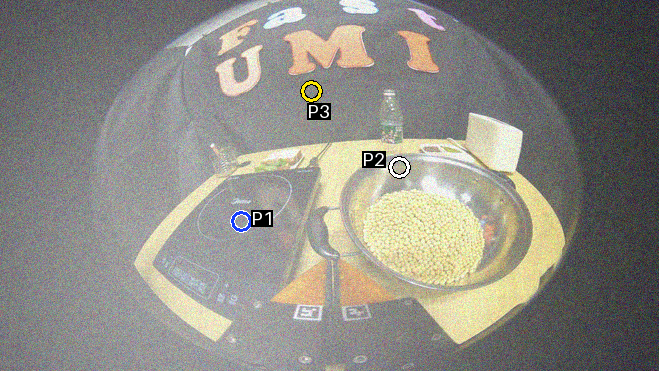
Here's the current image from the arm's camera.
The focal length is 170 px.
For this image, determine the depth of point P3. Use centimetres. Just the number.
58.8
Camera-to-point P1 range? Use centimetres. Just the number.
22.3
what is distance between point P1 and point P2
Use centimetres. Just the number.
29.6
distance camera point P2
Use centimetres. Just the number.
29.1
